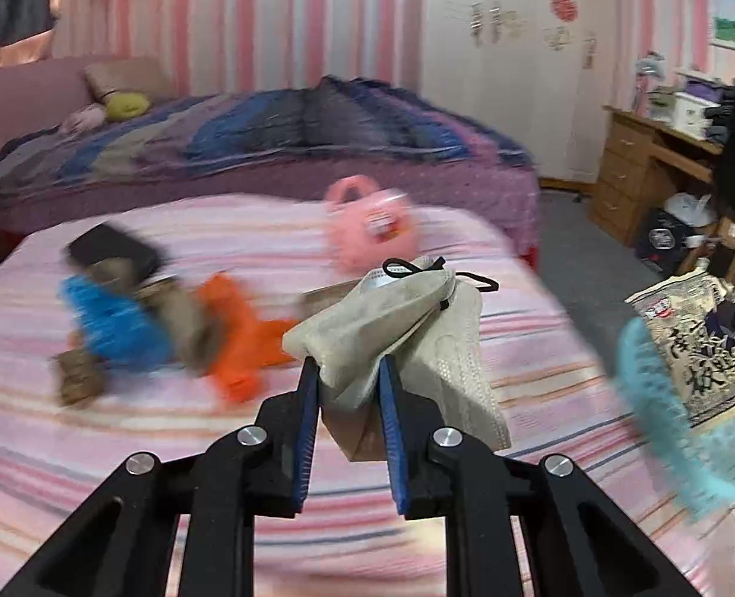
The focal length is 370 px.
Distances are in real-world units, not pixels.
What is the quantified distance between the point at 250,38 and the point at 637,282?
2.86 metres

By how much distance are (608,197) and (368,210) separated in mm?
2045

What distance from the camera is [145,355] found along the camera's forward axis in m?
0.23

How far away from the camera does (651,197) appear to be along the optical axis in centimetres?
149.4

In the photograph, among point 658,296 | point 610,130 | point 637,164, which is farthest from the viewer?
point 610,130

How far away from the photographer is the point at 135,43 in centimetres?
188.2

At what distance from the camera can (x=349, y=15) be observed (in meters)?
2.07

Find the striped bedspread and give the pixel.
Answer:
[22,463]

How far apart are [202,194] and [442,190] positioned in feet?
1.99

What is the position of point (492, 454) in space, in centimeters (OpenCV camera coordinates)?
(2.7, 3.4, 7.2)

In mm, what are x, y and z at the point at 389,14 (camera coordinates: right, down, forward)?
(194, -2061, 2091)

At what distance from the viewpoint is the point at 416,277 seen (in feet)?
0.48

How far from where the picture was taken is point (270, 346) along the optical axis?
24.4 cm

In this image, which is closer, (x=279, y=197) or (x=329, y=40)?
(x=279, y=197)

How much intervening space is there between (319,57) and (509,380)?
107.17 inches

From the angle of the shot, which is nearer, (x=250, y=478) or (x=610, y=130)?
(x=250, y=478)

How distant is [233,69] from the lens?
219.1 centimetres

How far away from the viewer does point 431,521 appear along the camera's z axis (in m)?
0.17
